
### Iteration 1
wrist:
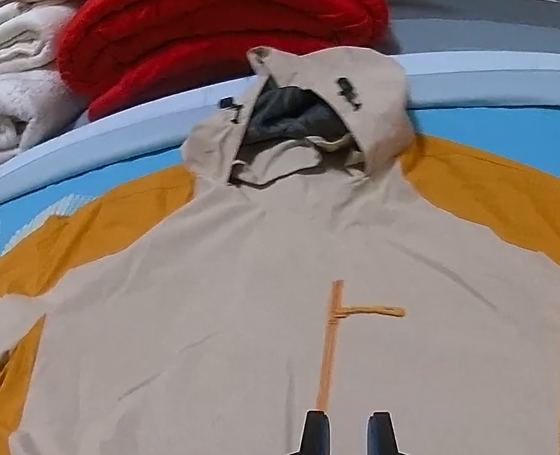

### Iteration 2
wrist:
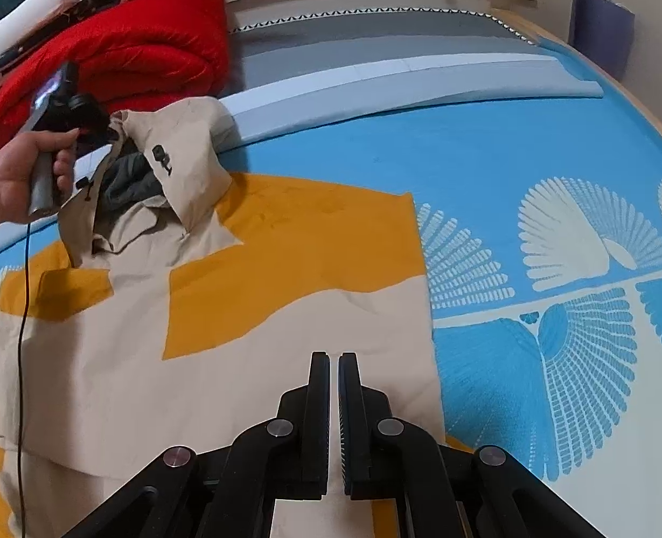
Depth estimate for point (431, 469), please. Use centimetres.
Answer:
6.6
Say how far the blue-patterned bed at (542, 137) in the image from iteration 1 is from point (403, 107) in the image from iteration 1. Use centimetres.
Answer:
18.2
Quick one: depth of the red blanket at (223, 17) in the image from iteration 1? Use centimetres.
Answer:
58.3
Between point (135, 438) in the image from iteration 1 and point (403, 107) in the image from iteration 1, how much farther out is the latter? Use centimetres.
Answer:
10.6
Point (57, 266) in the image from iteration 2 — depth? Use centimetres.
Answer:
35.5
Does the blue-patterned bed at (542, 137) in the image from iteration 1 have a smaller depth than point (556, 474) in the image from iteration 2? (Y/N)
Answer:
N
